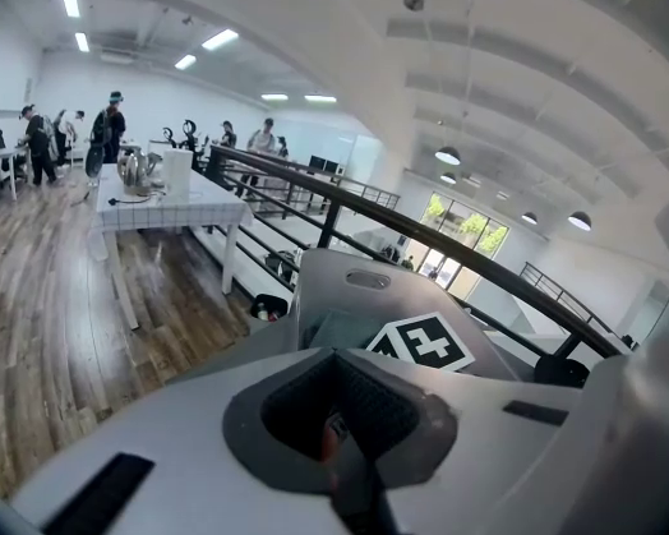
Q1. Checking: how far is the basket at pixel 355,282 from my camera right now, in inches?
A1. About 12.9 inches

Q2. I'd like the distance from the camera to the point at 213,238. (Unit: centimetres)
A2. About 180.8 centimetres

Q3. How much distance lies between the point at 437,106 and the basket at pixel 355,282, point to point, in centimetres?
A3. About 549.8 centimetres

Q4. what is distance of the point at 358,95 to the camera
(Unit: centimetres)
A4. About 241.7 centimetres

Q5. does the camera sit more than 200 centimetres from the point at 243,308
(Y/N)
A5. N

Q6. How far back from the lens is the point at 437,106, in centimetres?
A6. About 340.6 centimetres

